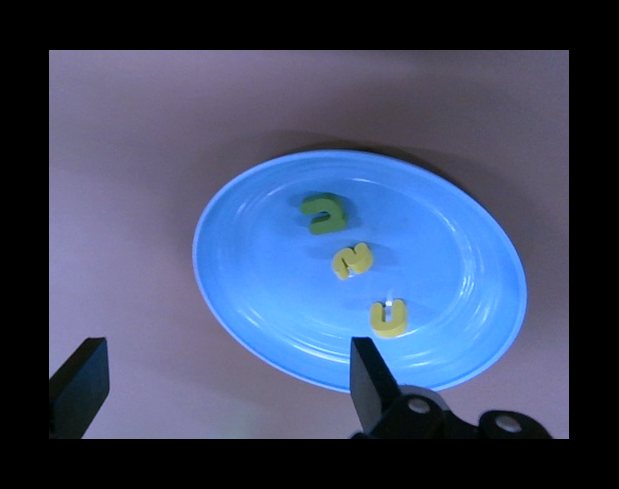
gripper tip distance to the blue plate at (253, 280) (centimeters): 12.2
